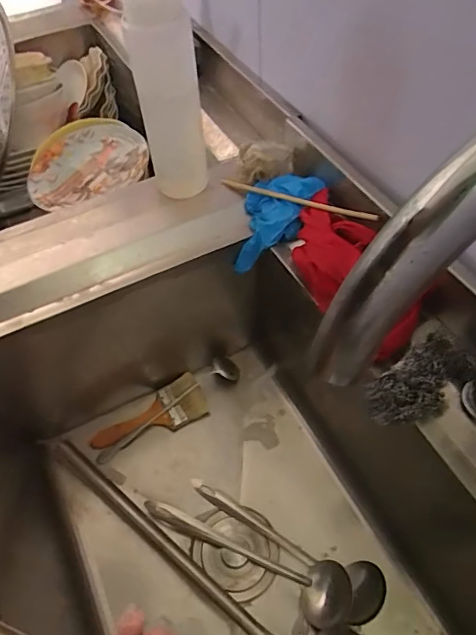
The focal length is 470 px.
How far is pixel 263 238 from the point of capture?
1.864 feet

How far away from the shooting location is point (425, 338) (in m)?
0.44

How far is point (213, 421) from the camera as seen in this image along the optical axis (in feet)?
2.34

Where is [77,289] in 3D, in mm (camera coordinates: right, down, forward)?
(-185, -32, 538)

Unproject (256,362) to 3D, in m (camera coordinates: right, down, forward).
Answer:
(0.029, 0.071, 0.751)

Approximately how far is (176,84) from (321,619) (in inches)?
24.33

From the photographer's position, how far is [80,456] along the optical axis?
26.14 inches

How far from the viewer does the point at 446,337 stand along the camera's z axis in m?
0.42

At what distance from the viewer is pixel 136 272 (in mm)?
549

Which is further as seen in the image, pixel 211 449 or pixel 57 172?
pixel 57 172

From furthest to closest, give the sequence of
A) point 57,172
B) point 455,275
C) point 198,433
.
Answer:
point 57,172, point 198,433, point 455,275

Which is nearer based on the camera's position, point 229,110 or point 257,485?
point 257,485

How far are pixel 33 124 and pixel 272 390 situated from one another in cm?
64.1

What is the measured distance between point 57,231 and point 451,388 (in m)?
0.47

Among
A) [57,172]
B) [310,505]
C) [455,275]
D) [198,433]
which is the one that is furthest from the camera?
[57,172]

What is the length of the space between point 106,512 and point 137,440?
11.0cm

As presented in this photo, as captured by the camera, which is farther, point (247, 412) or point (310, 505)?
point (247, 412)

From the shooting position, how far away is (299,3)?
61.4cm

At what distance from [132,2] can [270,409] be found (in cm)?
53.4

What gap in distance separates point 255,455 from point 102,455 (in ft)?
0.73

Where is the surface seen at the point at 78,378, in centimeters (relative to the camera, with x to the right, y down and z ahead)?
(-21.4, 8.2, 63.0)

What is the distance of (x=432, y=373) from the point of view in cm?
42.2

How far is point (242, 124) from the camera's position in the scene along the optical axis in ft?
2.34
